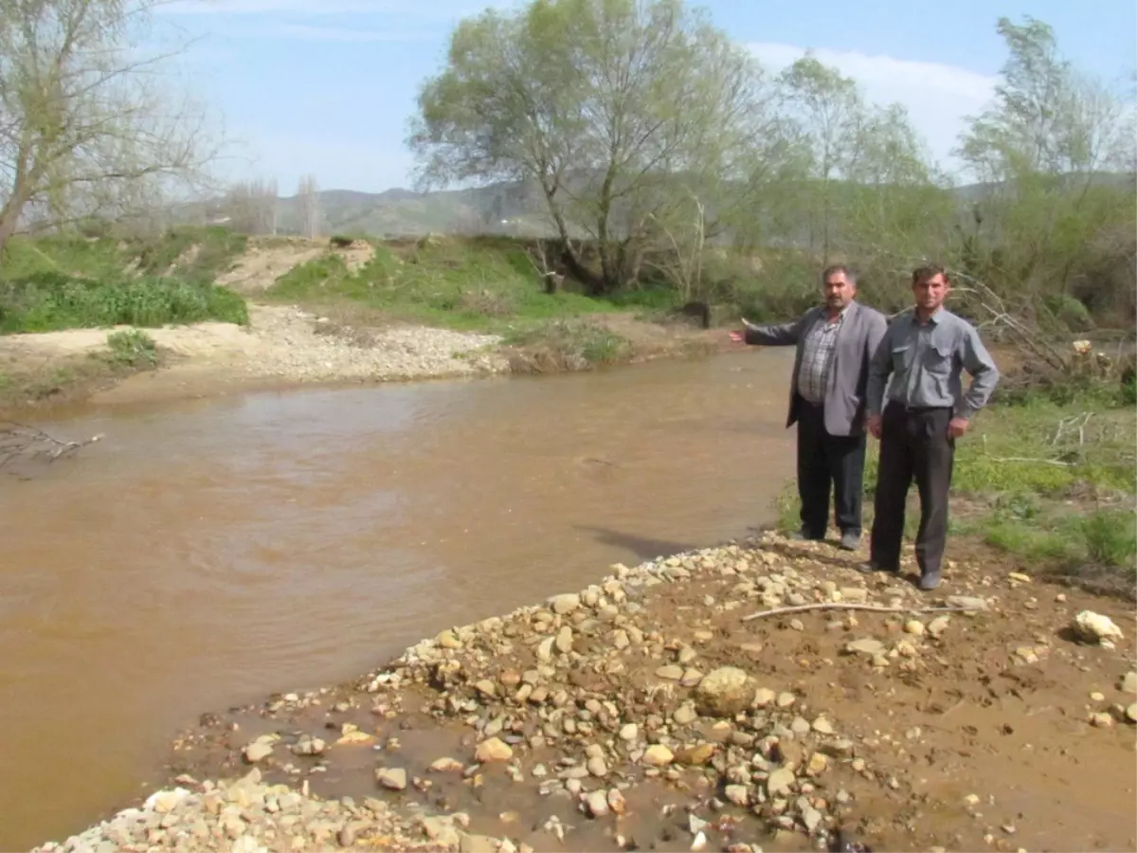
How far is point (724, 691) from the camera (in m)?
4.42
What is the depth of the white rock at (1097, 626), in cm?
482.8
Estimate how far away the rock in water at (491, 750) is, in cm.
430.9
